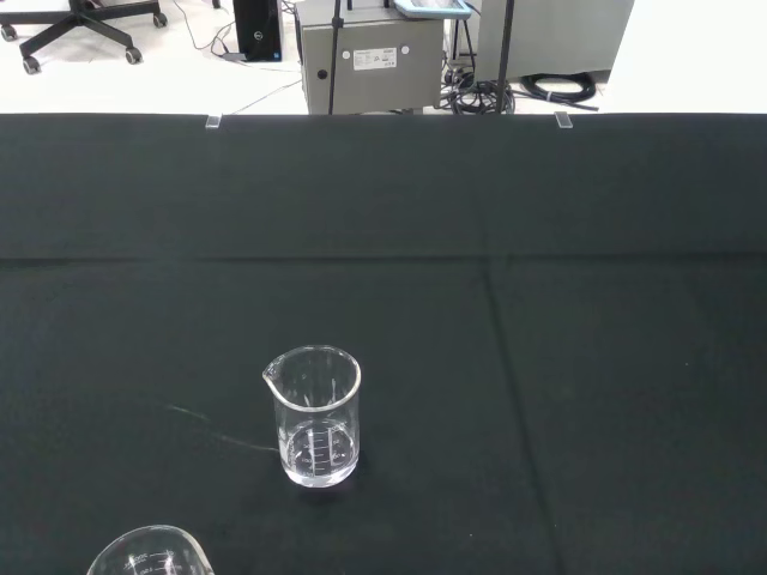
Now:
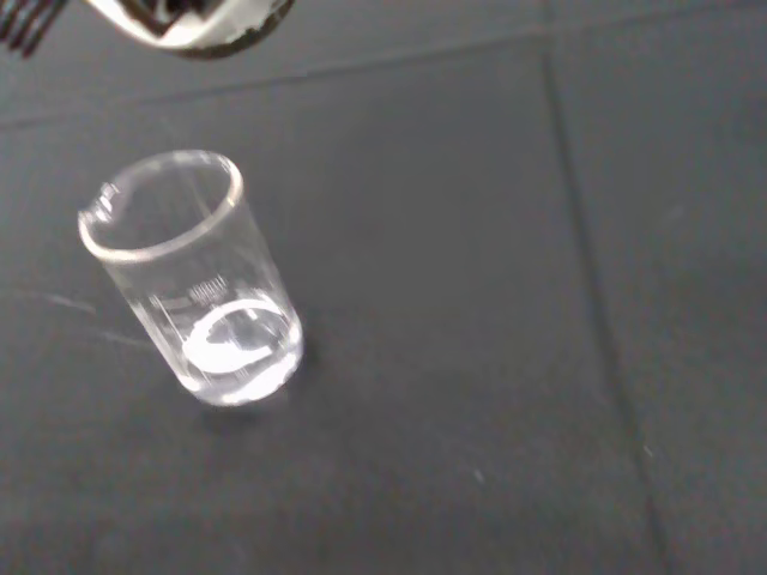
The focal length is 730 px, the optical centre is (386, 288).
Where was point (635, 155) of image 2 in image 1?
[541, 348]
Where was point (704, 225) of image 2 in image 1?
[579, 399]
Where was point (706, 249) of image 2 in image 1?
[580, 414]
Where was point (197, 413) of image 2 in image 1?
[296, 492]
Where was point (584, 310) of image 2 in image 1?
[518, 445]
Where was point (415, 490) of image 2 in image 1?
[436, 544]
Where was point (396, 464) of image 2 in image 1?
[423, 528]
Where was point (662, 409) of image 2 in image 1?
[560, 504]
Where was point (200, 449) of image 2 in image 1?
[304, 515]
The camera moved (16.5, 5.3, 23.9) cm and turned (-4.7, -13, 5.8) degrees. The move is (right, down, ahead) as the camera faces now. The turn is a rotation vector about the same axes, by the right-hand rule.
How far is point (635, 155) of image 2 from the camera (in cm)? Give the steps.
In image 1: (541, 348)
Lens distortion: small
Corrected for the turn = (541, 348) rotated by (4.7, 13, -5.8) degrees = (728, 264)
Parallax in y = 264 - 155 = 109 px
Pixels from centre = 264 - 288 = -24 px
Depth = (focal length · move down - pixels from centre · move ahead) / parallax = (730 · 5.3 - (-24) · 23.9) / 109 = (3869 - (-573.6)) / 109 = 4442.6 / 109 = 40.8 cm
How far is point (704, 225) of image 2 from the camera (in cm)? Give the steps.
In image 1: (579, 399)
Lens distortion: small
Corrected for the turn = (579, 399) rotated by (4.7, 13, -5.8) degrees = (777, 315)
Parallax in y = 315 - 225 = 90 px
Pixels from centre = 315 - 288 = 27 px
Depth = (focal length · move down - pixels from centre · move ahead) / parallax = (730 · 5.3 - 27 · 23.9) / 90 = (3869 - 645.3) / 90 = 3223.7 / 90 = 35.8 cm
